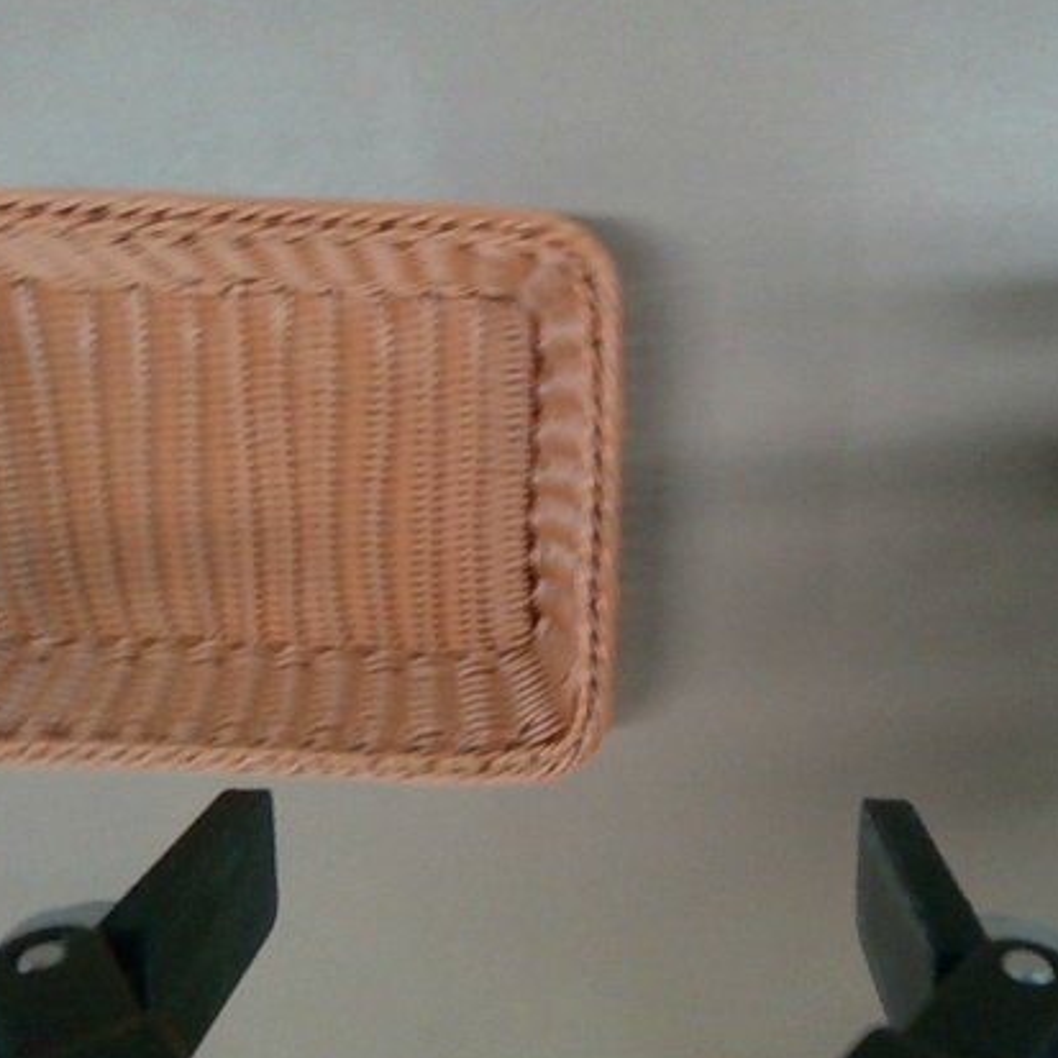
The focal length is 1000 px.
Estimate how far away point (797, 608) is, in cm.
49.2
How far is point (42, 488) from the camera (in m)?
0.46
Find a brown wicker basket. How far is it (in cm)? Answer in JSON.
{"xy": [188, 480], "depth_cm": 46.4}
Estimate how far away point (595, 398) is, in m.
0.40
